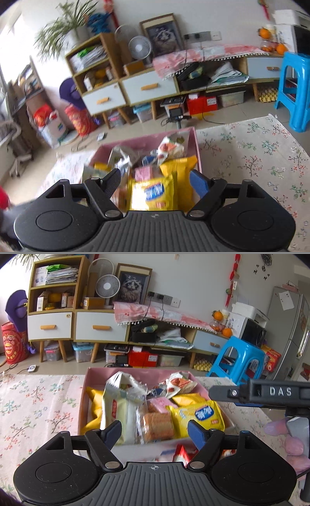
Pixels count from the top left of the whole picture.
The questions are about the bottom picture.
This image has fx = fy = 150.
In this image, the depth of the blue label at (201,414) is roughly 8 inches.
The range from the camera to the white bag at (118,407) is 8 inches.
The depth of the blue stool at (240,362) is 37 inches.
